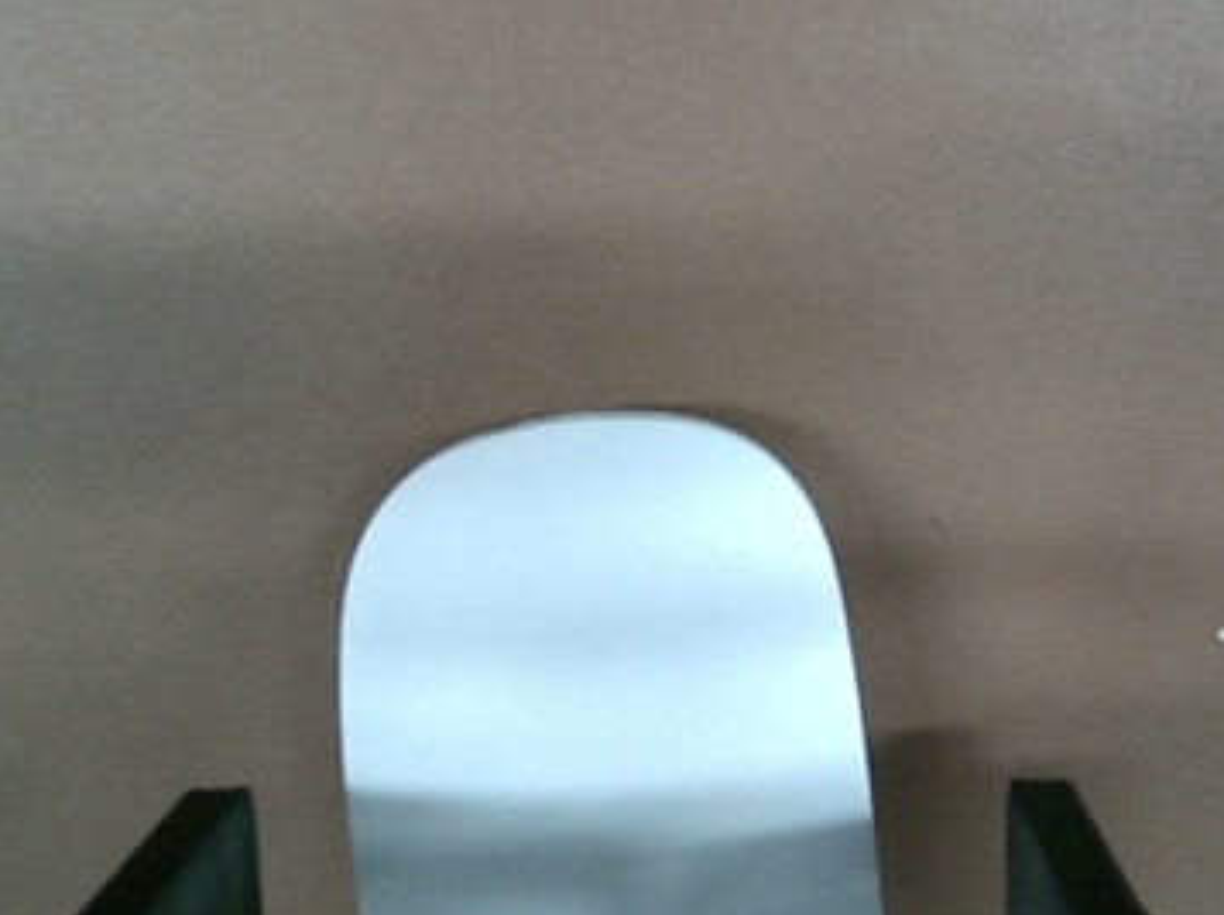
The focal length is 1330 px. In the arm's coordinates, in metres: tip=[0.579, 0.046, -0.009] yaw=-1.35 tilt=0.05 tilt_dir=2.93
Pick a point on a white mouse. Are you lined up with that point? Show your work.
White mouse: pixel (615, 779)
Going straight down, the gripper lands at: (637, 815)
Gap right in the image: about -0.001 m
Gap up in the image: about 0.012 m
Image right, in the arm's axes = (cos(yaw), sin(yaw)) = (cos(-1.35), sin(-1.35)) = (0.219, -0.976)
Image up, in the arm's axes = (-sin(yaw), cos(yaw)) = (0.976, 0.219)
Move = gap right * image right + gap up * image up = -0.001 * (0.219, -0.976) + 0.012 * (0.976, 0.219) = (0.011, 0.004) m
Goal = tip + move = (0.579, 0.046) + (0.011, 0.004) = (0.590, 0.050) m
Length of the move = sqrt(0.011^2 + 0.004^2) = 0.012 m
Lined up (within 0.02 m)? 0.012 < 0.02, so yes
